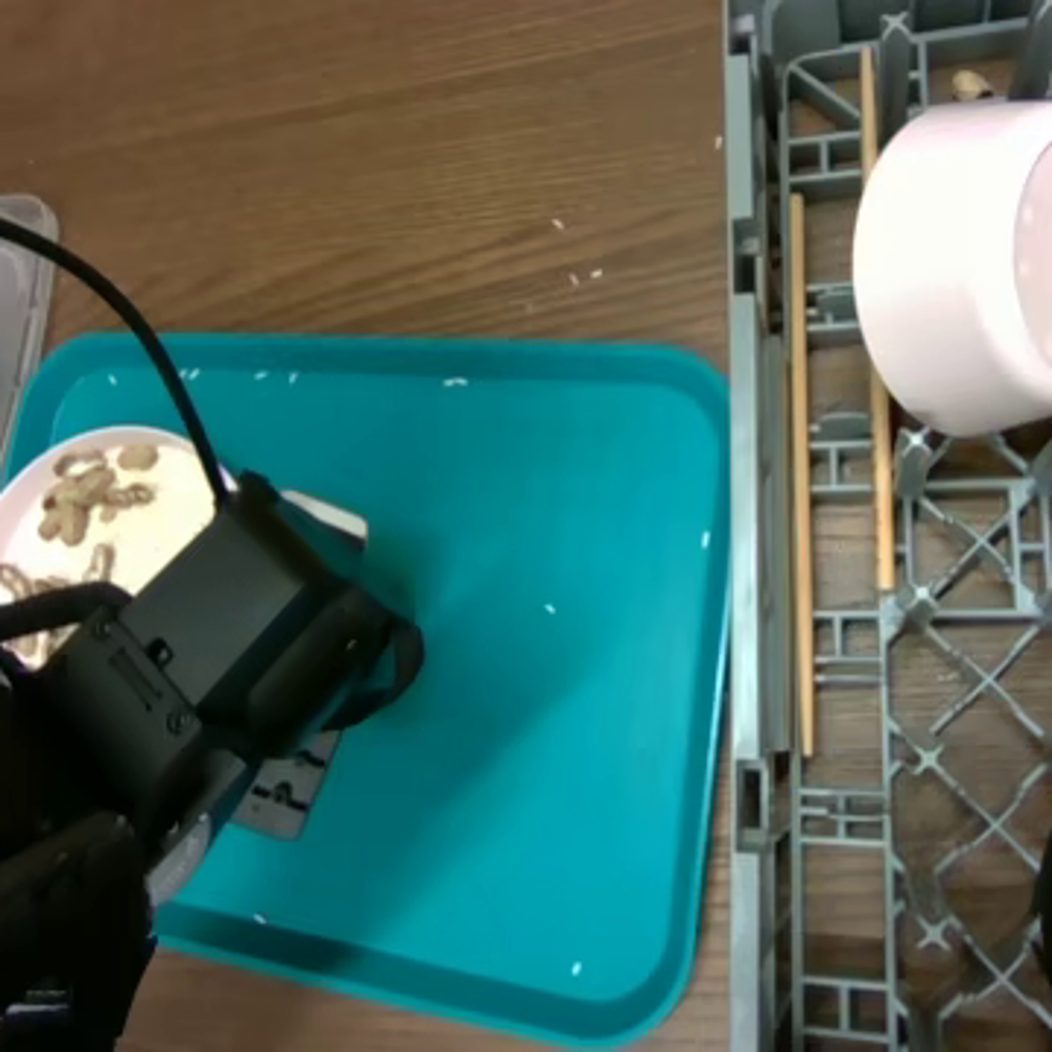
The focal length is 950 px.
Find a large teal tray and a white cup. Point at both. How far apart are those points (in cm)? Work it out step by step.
Large teal tray: at (480, 889), depth ~ 42.2 cm
White cup: at (1006, 220), depth ~ 28.5 cm
Offset in the image plane ~ 31.0 cm
Depth offset = 42.2 - 28.5 = 13.7 cm
Straight-line distance = sqrt(offset in the image plane**2 + depth offset**2) = sqrt(31.0**2 + 13.7**2) = 33.9 cm
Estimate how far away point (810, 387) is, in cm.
41.5
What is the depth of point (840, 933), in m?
0.373
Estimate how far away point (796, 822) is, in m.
0.373
